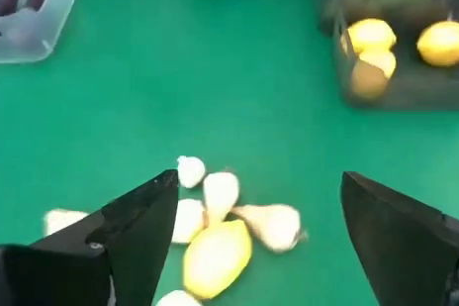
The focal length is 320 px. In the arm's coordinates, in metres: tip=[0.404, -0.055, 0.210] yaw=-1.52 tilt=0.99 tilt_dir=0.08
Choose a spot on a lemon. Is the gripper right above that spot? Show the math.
Lemon: at (218, 255)
Where the gripper would land: (248, 299)
Offset right in the picture: about -0.025 m
Offset up in the picture: about 0.030 m
Picture right, in the arm's axes = (cos(yaw), sin(yaw)) = (cos(-1.52), sin(-1.52)) = (0.051, -0.999)
Picture up, in the arm's axes = (-sin(yaw), cos(yaw)) = (0.999, 0.051)
Move = offset right * picture right + offset up * picture up = -0.025 * (0.051, -0.999) + 0.030 * (0.999, 0.051) = (0.029, 0.027) m
New position = tip + move = (0.404, -0.055) + (0.029, 0.027) = (0.433, -0.028) m
Distance to move = sqrt(0.029^2 + 0.027^2) = 0.040 m
Lined up (within 0.02 m)? 0.040 >= 0.02, so no
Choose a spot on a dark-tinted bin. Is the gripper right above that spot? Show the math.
Dark-tinted bin: at (423, 88)
Where the gripper would land: (248, 299)
Offset right in the picture: about 0.210 m
Offset up in the picture: about 0.212 m
Picture right, in the arm's axes = (cos(yaw), sin(yaw)) = (cos(-1.52), sin(-1.52)) = (0.051, -0.999)
Picture up, in the arm's axes = (-sin(yaw), cos(yaw)) = (0.999, 0.051)
Move = offset right * picture right + offset up * picture up = 0.210 * (0.051, -0.999) + 0.212 * (0.999, 0.051) = (0.222, -0.199) m
New position = tip + move = (0.404, -0.055) + (0.222, -0.199) = (0.626, -0.254) m
Distance to move = sqrt(0.222^2 + (-0.199)^2) = 0.298 m
Lined up (within 0.02 m)? 0.298 >= 0.02, so no
